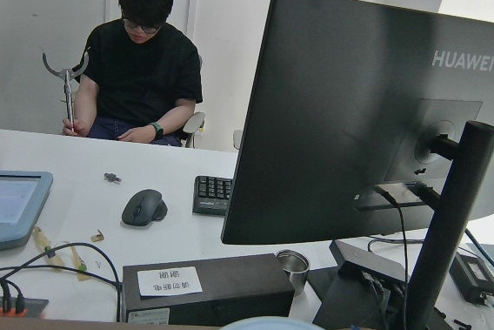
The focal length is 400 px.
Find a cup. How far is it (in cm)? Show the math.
Position in the image: (294, 264)
Edges: (288, 250), (304, 285)
Apparent size = √((304 - 288)² + (285 - 250)²) = 38 px
True size ≈ 6.0 cm
Distance = focal length × true size / apparent size = 400 × 6.0 / 38 = 63.2 cm
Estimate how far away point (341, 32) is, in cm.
41.8
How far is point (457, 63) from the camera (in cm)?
48.8
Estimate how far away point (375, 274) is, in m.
0.641
